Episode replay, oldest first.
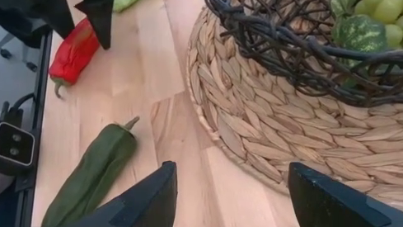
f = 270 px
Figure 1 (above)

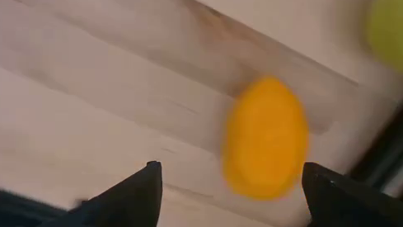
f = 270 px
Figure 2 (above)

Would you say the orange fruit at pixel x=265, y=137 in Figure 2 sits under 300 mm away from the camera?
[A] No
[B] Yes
B

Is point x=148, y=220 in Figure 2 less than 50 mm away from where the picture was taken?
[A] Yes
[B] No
B

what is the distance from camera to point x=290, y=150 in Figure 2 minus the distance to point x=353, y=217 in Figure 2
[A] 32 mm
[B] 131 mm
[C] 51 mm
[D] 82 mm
D

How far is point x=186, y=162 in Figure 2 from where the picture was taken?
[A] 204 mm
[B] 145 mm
A

